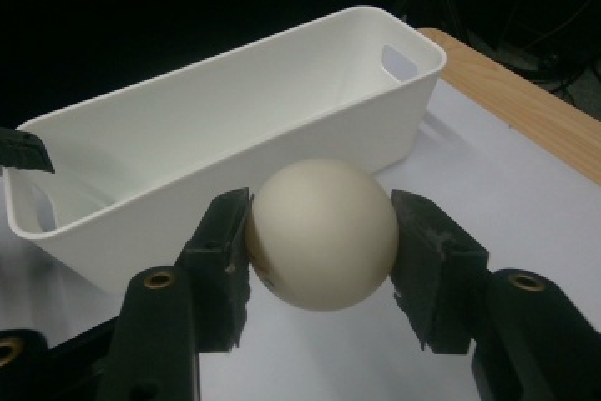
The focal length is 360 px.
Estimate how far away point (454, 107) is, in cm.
34.9
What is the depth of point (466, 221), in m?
0.27
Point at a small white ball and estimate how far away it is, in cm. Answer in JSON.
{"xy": [321, 234], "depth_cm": 7.1}
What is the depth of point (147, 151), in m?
0.28
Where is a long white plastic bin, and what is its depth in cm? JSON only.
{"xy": [319, 92], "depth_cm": 33.0}
